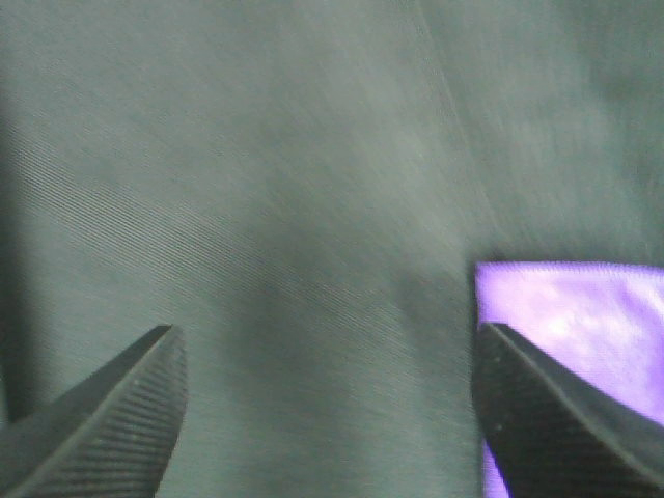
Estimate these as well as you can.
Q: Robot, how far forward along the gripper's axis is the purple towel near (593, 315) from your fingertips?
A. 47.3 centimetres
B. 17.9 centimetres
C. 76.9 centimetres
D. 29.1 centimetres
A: B.
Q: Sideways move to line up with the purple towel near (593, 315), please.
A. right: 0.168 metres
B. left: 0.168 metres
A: A.
